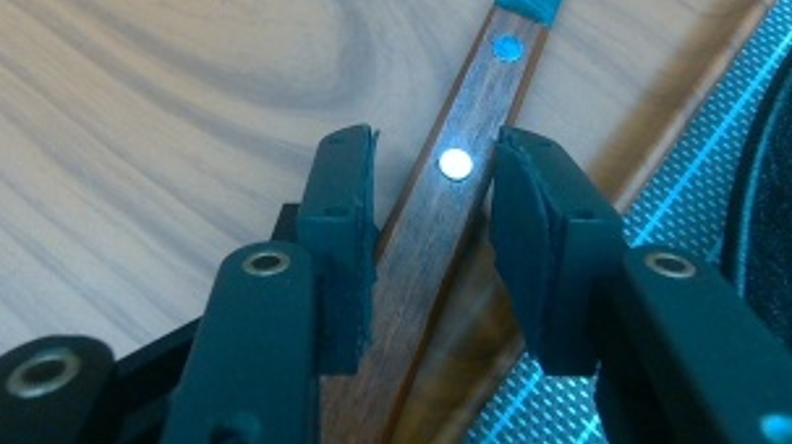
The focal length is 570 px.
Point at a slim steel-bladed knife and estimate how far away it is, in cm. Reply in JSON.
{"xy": [432, 212], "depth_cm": 10.1}
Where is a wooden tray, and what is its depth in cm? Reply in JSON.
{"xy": [126, 14], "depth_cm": 12.5}
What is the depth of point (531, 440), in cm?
10.1
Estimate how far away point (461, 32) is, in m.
0.125
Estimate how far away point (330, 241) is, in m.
0.072
